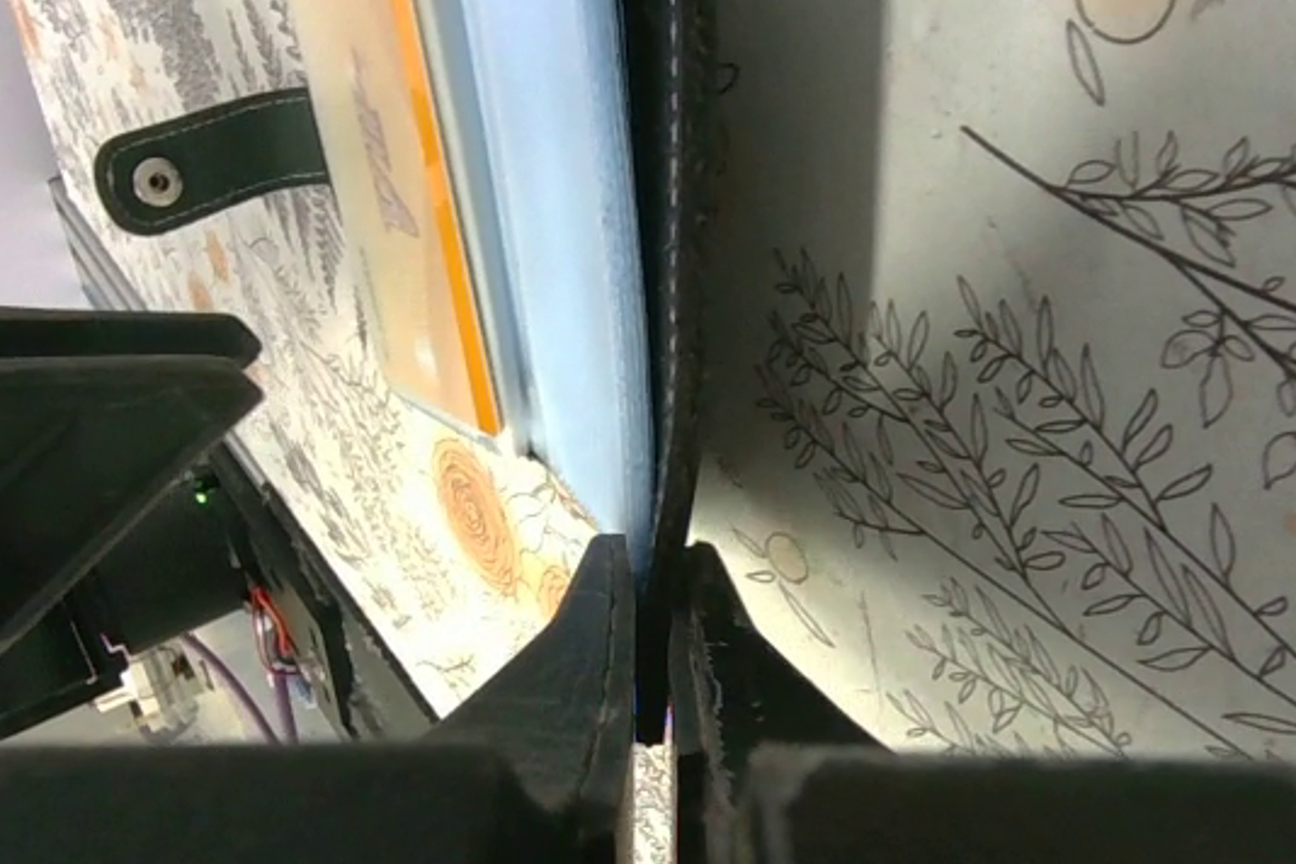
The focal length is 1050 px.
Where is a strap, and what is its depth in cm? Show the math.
Location: (180, 168)
Edges: (193, 111), (223, 206)
Size in pixels = sqrt((223 - 193)^2 + (206 - 111)^2) = 100 px
Real size: about 1.9 cm
Depth = focal length * real size / size in pixels = 1050 * 1.9 / 100 = 19.9 cm
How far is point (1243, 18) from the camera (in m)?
0.08
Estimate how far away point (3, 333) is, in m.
0.24
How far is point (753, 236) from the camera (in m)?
0.13
